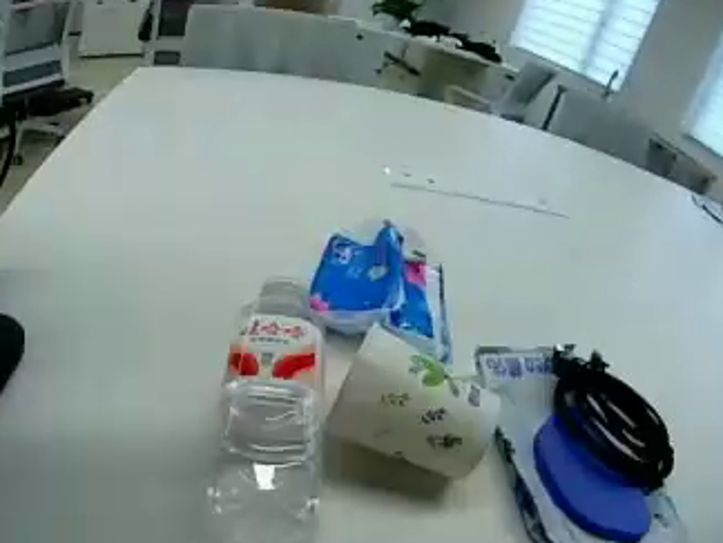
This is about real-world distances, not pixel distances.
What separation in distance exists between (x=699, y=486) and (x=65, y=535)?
1.417 ft

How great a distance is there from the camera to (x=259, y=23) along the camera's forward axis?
3.438 ft

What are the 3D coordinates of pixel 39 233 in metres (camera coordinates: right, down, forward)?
(-0.296, -0.051, 0.359)

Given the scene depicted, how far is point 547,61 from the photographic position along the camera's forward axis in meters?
3.582

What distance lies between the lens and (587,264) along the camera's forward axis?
546 millimetres

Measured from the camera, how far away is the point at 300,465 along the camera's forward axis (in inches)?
8.05

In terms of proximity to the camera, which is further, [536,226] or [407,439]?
[536,226]

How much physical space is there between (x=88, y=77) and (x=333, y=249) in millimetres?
4427

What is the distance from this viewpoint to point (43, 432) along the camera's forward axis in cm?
21.0

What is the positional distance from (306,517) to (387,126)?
0.727m

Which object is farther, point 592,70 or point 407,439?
point 592,70

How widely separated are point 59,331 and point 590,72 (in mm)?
3820

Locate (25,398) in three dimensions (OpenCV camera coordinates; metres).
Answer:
(-0.206, 0.062, 0.224)

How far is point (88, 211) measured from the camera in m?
0.401

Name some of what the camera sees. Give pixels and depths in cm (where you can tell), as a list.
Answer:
- coiled black cable (614, 414)
- white table (141, 237): 38.1 cm
- flat blue wipes pack (576, 483): 24.3 cm
- tipped paper cup (411, 403): 21.8 cm
- blue snack packet (376, 280): 37.9 cm
- clear water bottle (268, 421)

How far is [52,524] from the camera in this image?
170 millimetres

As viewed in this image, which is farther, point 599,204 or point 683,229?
point 683,229

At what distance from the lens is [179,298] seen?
0.326m
